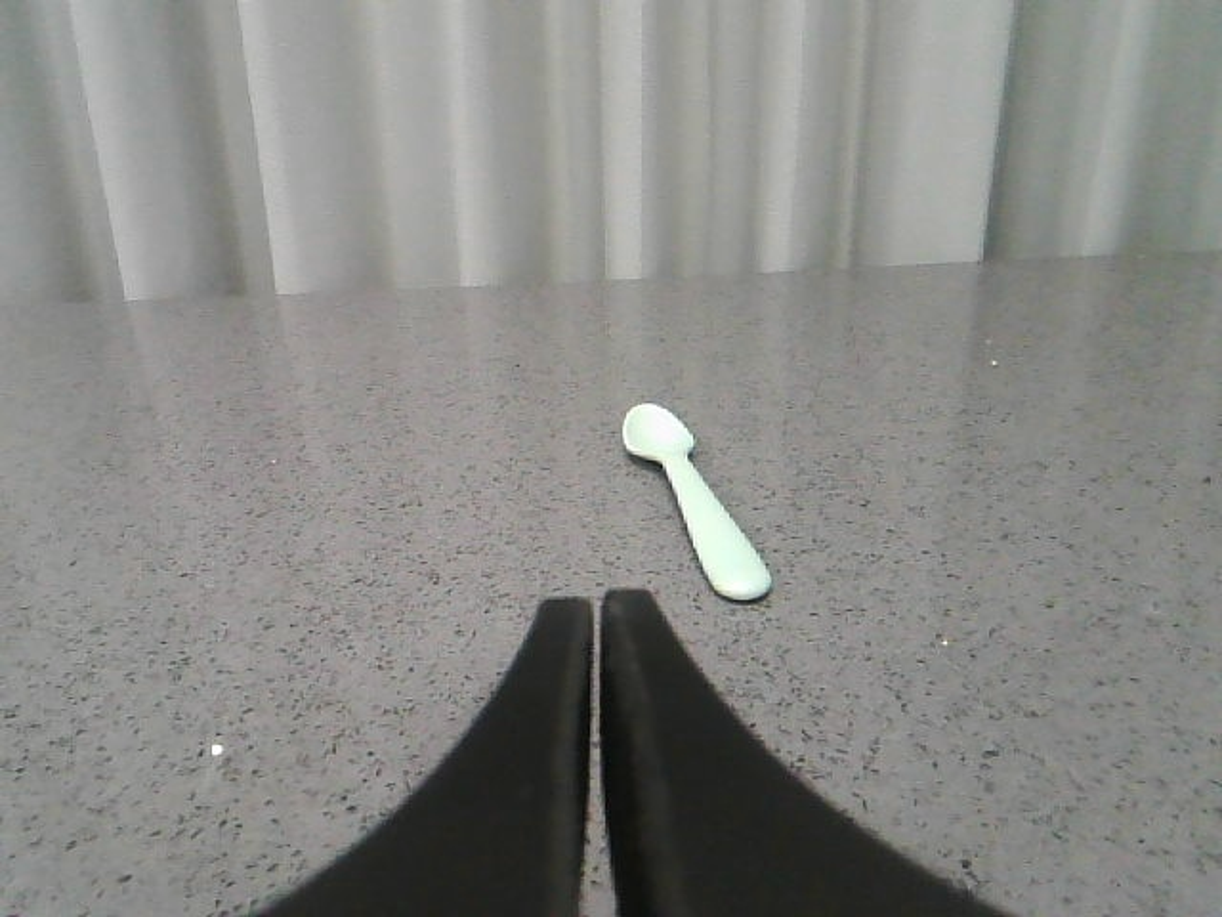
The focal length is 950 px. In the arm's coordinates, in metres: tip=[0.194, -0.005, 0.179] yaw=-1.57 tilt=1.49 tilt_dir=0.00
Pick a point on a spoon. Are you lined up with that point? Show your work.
Spoon: pixel (694, 501)
Where the gripper would land if it went straight down: below the picture
Gap right in the picture ≈ 0.046 m
Gap up in the picture ≈ 0.239 m
Picture right, in the arm's axes = (cos(yaw), sin(yaw)) = (cos(-1.57), sin(-1.57)) = (0.001, -1.000)
Picture up, in the arm's axes = (-sin(yaw), cos(yaw)) = (1.000, 0.001)
Move = gap right · picture right + gap up · picture up = 0.046 · (0.001, -1.000) + 0.239 · (1.000, 0.001) = (0.239, -0.046) m
Target = tip + move = (0.194, -0.005) + (0.239, -0.046) = (0.433, -0.051) m
Distance to move = √(0.239² + (-0.046)²) = 0.243 m
Lined up (within 0.02 m)? 0.243 ≥ 0.02, so no
